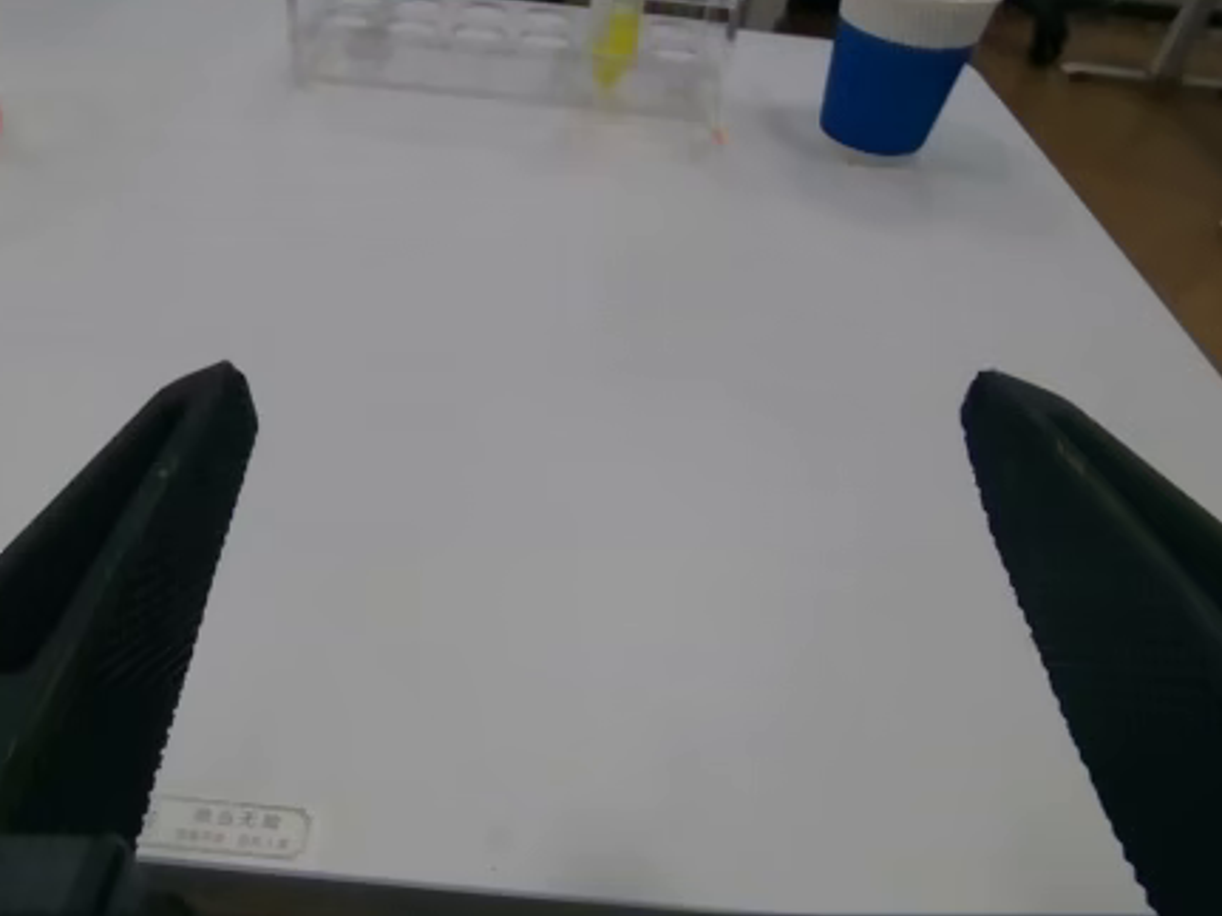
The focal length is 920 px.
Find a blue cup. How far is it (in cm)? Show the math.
Location: (922, 1)
Opposite edges: (835, 44), (961, 66)
Apparent size = √((961 − 835)² + (66 − 44)²) = 128 px
Physical size ≈ 6.4 cm
Distance from the camera = focal length × physical size / apparent size = 920 × 6.4 / 128 = 46.0 cm
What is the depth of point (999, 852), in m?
0.228
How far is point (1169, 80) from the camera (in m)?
2.685
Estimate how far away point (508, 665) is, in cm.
25.5
